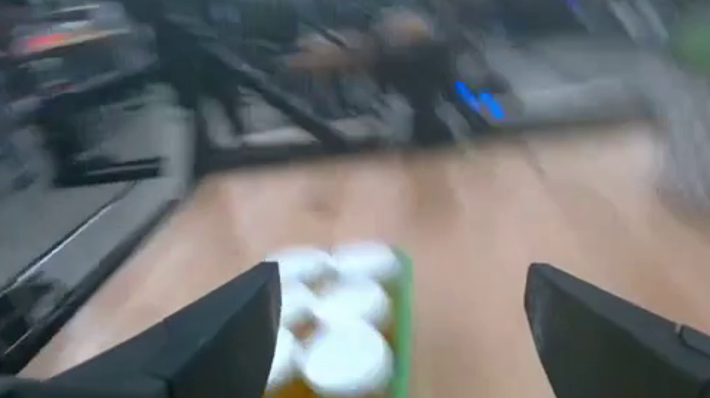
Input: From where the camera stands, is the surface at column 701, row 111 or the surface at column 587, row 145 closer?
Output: the surface at column 701, row 111
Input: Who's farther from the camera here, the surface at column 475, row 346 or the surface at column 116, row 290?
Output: the surface at column 116, row 290
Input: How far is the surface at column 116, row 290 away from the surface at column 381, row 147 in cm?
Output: 42 centimeters
